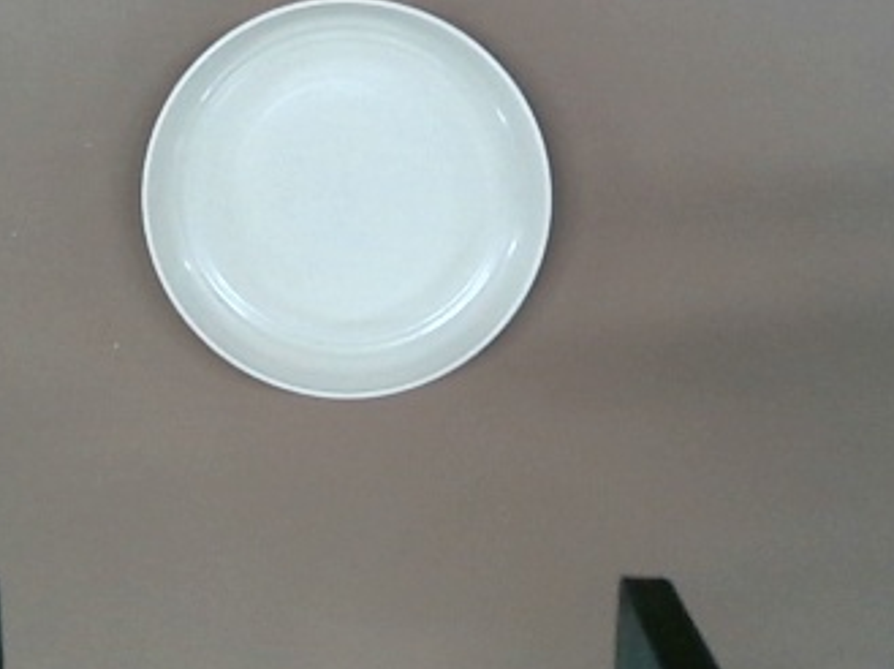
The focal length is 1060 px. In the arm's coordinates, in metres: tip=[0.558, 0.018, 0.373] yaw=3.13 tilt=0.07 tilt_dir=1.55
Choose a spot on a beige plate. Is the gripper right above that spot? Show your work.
Beige plate: at (346, 194)
Where the gripper would land: (358, 200)
Gap right in the image ≈ -0.006 m
Gap up in the image ≈ 0.004 m
Image right, in the arm's axes = (cos(yaw), sin(yaw)) = (cos(3.13), sin(3.13)) = (-1.000, 0.012)
Image up, in the arm's axes = (-sin(yaw), cos(yaw)) = (-0.012, -1.000)
Move = gap right × image right + gap up × image up = -0.006 × (-1.000, 0.012) + 0.004 × (-0.012, -1.000) = (0.006, -0.004) m
Goal = tip + move = (0.558, 0.018) + (0.006, -0.004) = (0.564, 0.014) m
Length of the move = √(0.006² + (-0.004)²) = 0.007 m
Lined up (within 0.02 m)? 0.007 < 0.02, so yes
